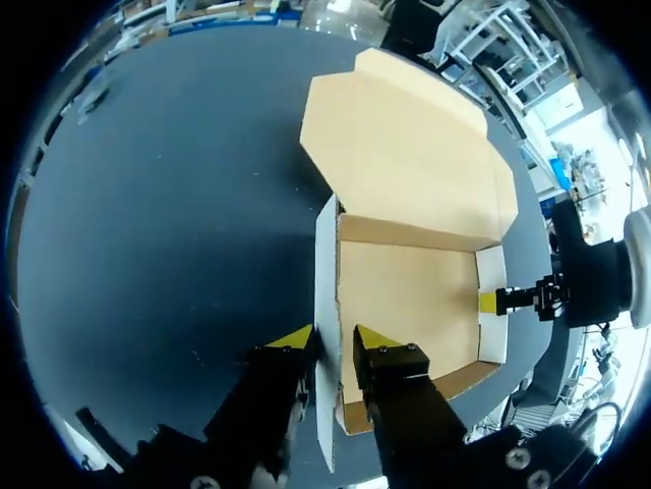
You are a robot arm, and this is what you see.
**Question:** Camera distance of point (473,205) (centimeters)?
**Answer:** 17.2 cm

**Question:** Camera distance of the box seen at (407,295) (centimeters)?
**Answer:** 18.3 cm

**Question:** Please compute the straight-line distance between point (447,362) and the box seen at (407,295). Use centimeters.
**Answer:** 9.5 cm

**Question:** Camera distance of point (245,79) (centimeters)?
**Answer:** 17.7 cm

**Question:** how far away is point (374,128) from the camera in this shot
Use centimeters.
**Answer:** 14.1 cm

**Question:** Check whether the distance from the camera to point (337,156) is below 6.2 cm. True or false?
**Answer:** false

